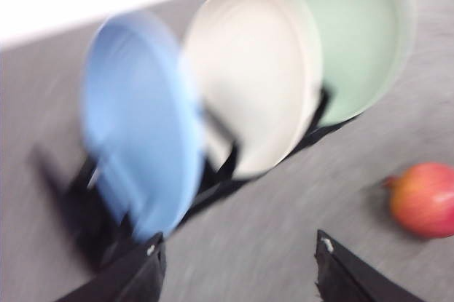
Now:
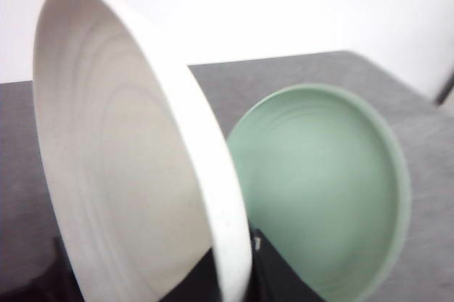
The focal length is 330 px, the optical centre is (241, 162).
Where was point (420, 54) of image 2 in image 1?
out of view
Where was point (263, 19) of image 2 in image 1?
out of view
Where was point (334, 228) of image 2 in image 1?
[360, 57]
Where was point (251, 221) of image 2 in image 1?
hidden
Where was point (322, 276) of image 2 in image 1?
[356, 91]
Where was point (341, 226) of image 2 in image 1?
[364, 54]
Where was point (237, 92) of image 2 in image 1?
hidden
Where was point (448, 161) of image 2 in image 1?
[438, 25]
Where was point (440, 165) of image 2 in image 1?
[431, 29]
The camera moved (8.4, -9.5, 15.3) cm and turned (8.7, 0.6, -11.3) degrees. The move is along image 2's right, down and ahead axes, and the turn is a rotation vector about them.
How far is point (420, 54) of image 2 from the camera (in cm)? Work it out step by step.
Match in image 1: out of view, so can't triangulate
Depth ≈ 100.9 cm
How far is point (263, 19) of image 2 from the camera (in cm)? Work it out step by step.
Match in image 1: out of view, so can't triangulate
Depth ≈ 67.6 cm
